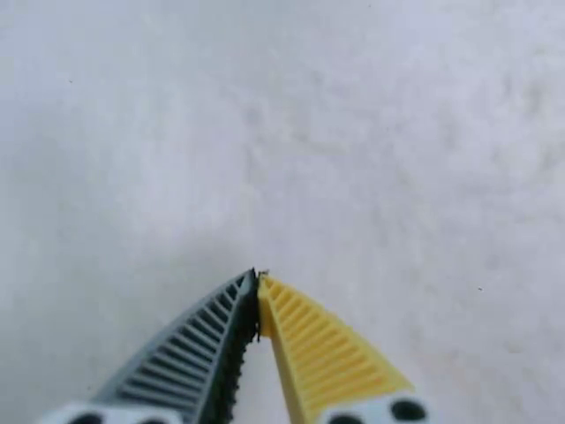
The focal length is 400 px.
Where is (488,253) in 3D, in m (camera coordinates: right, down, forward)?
(0.079, 0.015, 0.155)

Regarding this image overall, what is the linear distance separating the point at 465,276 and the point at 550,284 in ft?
0.102

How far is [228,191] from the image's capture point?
0.170 metres

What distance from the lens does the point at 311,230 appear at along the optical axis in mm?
163

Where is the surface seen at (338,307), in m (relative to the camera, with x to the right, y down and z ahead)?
(0.021, 0.035, 0.153)

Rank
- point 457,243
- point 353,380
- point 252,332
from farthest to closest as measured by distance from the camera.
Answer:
point 457,243 > point 252,332 > point 353,380

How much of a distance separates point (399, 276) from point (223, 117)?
0.337ft

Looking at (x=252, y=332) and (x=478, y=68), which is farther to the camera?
(x=478, y=68)

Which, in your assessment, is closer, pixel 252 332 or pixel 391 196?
pixel 252 332

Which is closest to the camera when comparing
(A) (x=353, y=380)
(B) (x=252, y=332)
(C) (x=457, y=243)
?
(A) (x=353, y=380)

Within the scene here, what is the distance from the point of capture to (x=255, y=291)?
0.124 meters

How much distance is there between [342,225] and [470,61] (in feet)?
0.327

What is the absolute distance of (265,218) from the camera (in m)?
0.165

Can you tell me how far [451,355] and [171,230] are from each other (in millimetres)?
118

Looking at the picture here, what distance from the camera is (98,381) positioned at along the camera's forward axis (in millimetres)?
149

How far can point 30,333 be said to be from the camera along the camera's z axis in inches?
6.14

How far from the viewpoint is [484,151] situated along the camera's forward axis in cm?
16.9

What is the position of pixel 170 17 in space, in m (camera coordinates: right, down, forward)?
(-0.057, -0.100, 0.202)

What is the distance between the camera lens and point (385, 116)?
0.178 metres

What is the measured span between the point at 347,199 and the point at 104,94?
4.89 inches

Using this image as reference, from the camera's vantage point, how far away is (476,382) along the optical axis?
0.142 metres

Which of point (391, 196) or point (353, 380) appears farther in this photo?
point (391, 196)

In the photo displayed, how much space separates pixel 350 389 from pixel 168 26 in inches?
7.47
